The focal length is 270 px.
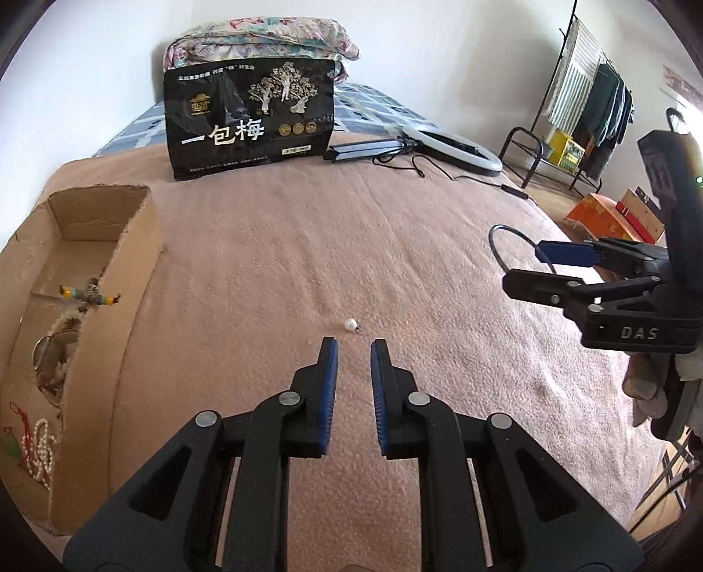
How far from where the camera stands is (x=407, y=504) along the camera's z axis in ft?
0.37

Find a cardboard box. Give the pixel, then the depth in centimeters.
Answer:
(141, 247), 15.6 centimeters

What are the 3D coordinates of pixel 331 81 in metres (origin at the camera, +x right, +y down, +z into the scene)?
(-0.030, -0.279, 0.313)

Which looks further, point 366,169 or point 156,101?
point 156,101

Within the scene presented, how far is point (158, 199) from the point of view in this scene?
0.825ft

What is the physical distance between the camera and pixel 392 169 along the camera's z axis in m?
0.40

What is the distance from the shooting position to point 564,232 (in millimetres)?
1244

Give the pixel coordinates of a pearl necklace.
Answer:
[42,445]

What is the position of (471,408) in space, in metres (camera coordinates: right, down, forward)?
(0.084, 0.092, 0.161)

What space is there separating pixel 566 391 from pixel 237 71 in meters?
0.50

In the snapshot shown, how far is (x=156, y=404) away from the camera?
122 mm

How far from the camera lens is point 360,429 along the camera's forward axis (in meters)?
0.14

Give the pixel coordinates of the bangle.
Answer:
(491, 240)

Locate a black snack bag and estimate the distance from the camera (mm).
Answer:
(251, 119), 290 mm

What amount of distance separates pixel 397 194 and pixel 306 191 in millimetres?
118

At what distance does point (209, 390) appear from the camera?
0.14 m

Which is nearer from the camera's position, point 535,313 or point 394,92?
point 535,313

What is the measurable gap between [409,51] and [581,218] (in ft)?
4.74

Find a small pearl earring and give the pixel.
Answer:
(350, 324)

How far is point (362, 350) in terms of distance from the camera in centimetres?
18.0

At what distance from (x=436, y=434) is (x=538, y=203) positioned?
192.2cm

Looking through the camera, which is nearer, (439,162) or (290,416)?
(290,416)

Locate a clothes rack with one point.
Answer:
[589, 97]
